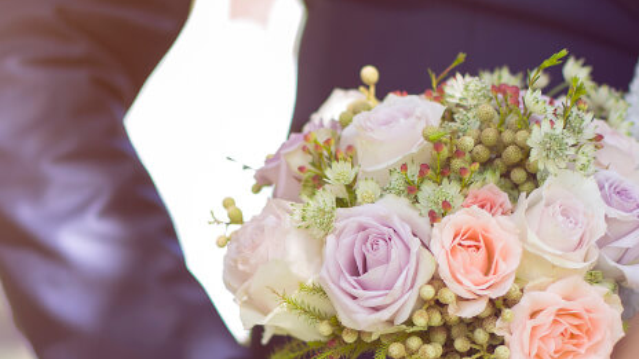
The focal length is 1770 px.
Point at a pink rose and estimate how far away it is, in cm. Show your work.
Position in the image: (271, 271)
Edge pixels: (269, 201), (278, 336)
Size in pixels = sqrt((278 - 269)**2 + (336 - 201)**2) = 135 px
True size ~ 6.3 cm
Distance = focal length * true size / size in pixels = 1770 * 6.3 / 135 = 82.6 cm
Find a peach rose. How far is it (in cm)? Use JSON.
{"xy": [562, 337], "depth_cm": 76.6}
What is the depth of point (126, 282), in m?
1.004
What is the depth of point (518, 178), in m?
0.817
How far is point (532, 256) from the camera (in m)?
0.789
